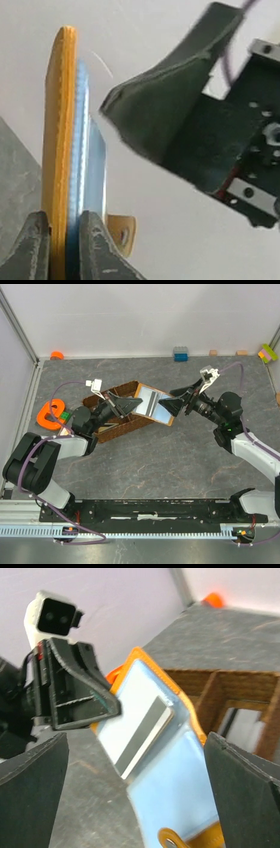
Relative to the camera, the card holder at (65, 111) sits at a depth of 0.128 m.
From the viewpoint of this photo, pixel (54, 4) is 0.769 m away.
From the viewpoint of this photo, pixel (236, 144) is 0.288 m away.
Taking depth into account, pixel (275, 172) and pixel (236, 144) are 0.026 m apart.
